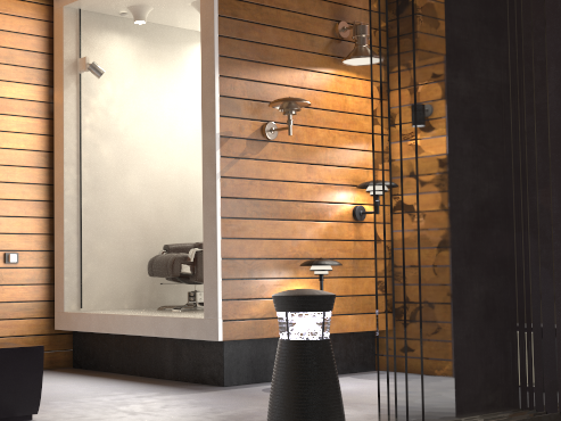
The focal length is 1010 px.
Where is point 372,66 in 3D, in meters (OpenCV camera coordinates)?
(0.38, -0.60, 4.27)

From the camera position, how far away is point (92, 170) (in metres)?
8.10

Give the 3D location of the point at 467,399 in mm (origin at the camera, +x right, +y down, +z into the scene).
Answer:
(760, 777, 4226)

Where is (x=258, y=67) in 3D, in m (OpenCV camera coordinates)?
(-0.15, -0.97, 6.88)

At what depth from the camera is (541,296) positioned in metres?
4.65

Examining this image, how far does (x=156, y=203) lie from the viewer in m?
8.54

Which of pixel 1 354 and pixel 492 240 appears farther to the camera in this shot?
pixel 1 354

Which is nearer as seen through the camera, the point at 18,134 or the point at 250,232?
the point at 250,232

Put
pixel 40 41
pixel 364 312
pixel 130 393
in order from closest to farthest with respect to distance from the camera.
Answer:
pixel 130 393
pixel 364 312
pixel 40 41

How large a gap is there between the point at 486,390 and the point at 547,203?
955 mm

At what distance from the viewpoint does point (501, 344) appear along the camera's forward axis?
4413 millimetres

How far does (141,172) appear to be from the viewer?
27.7 feet

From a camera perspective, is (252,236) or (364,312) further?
(364,312)

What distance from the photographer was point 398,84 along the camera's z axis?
4.17 meters

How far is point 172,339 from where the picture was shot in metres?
7.15

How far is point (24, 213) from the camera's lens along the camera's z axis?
784cm

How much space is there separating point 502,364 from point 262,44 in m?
3.26

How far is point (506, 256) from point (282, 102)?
2.63 m

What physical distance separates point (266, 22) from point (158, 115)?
1965mm

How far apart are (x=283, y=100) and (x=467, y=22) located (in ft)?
7.86

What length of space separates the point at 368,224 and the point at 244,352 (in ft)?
4.67

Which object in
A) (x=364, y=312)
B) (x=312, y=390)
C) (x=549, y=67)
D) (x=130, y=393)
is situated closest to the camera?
(x=312, y=390)

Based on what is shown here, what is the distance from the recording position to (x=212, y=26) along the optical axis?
21.8 feet
